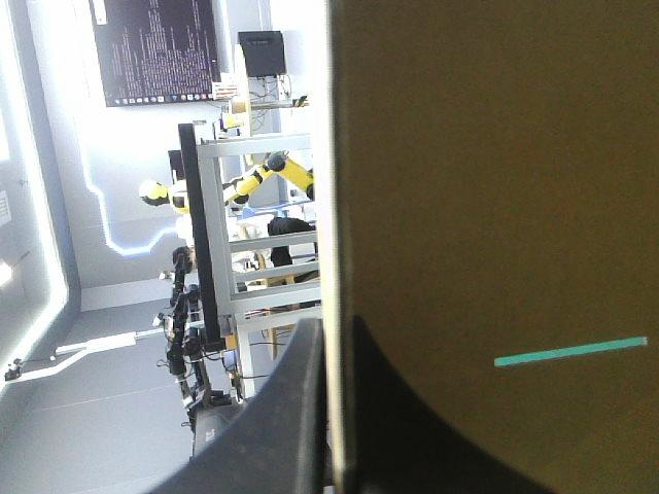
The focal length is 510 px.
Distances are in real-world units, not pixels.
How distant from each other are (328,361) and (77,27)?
5.48 metres

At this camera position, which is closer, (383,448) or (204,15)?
(383,448)

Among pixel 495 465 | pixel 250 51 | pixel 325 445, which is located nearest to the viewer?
pixel 495 465

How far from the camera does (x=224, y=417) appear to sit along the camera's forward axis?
176.9 centimetres

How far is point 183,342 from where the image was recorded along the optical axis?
2.23 metres

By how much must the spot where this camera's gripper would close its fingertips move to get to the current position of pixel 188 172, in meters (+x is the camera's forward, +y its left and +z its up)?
(1.796, 0.514, 0.218)

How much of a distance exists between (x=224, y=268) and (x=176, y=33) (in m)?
3.65

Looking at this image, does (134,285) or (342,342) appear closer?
(342,342)

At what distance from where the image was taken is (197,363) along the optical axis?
226.3 cm

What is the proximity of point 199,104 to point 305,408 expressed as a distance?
17.484ft

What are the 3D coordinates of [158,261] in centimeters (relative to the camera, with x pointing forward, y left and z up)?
(539.4, 176.7, -42.5)

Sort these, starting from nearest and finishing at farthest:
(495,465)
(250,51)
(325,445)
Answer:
(495,465) → (325,445) → (250,51)

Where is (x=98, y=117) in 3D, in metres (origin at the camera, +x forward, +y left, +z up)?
(4.958, 2.193, 1.007)

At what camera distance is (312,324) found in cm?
11.1

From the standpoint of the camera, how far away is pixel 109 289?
209.40 inches

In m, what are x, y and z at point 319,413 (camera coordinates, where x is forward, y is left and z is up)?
(0.085, 0.001, -0.032)

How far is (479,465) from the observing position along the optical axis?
6.3 cm

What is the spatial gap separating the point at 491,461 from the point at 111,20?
547.5 centimetres

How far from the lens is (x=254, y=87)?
4433 mm

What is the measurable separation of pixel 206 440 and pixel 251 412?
1.73 m

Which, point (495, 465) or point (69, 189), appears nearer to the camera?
point (495, 465)

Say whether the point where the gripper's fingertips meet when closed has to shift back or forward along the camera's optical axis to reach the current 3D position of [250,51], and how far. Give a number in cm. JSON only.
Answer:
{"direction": "forward", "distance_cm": 403.1}

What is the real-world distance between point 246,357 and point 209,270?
45.4 cm

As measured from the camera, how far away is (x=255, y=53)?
13.689 ft

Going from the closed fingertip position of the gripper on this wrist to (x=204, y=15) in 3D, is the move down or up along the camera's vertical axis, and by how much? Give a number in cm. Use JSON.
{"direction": "up", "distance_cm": 200.9}

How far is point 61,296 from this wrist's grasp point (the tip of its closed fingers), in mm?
5593

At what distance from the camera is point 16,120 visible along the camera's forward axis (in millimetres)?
4552
